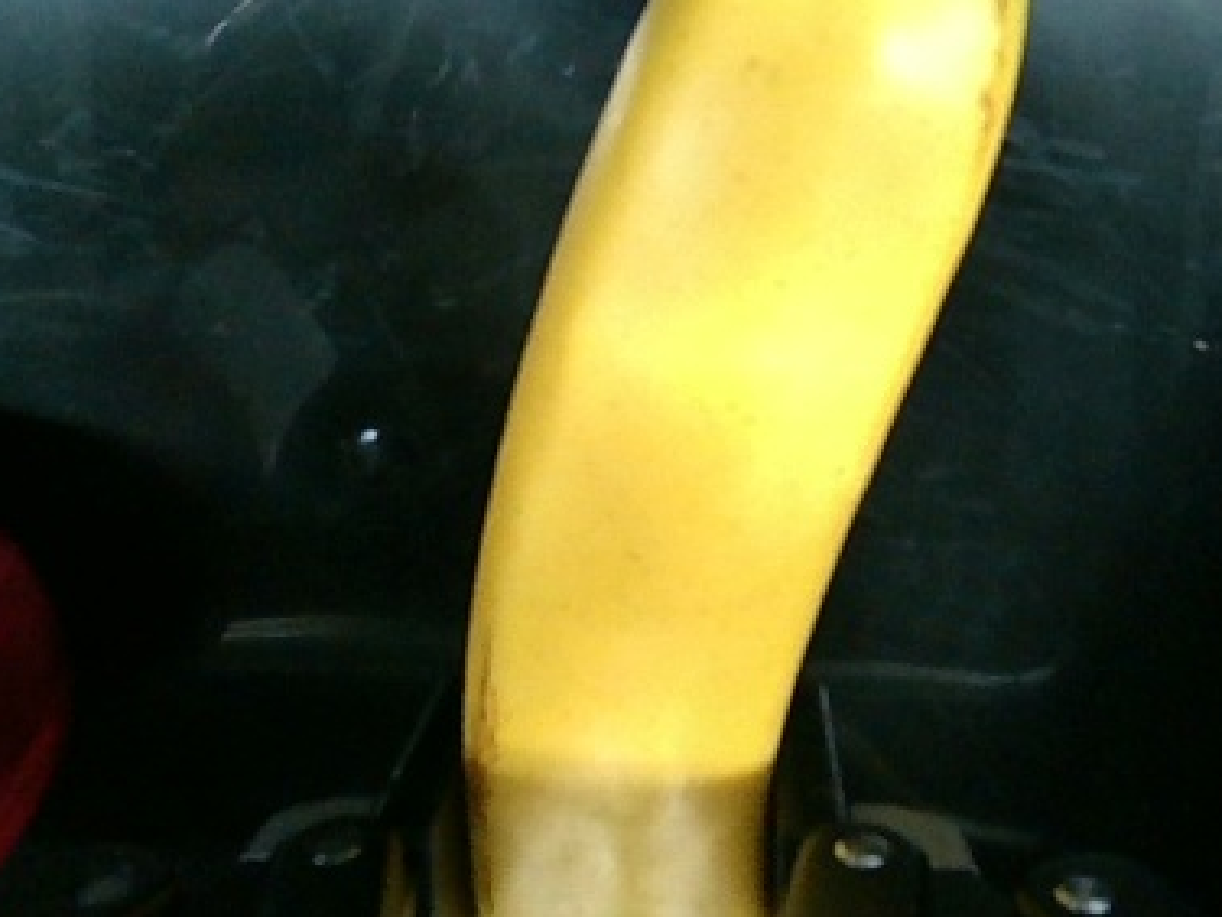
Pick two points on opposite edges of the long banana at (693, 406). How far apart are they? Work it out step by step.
Real size ≈ 3.5 cm
Edges: (521, 357), (877, 459)
Apparent size = √((877 - 521)² + (459 - 357)²) = 370 px
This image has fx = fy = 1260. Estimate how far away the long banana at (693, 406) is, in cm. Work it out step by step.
Depth = focal length · real size / apparent size = 1260 · 3.5 / 370 = 11.9 cm
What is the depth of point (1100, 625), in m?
0.19
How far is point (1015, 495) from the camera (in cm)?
18.0
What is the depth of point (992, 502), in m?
0.18
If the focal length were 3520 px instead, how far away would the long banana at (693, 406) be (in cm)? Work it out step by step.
Depth = focal length · real size / apparent size = 3520 · 3.5 / 370 = 33.3 cm
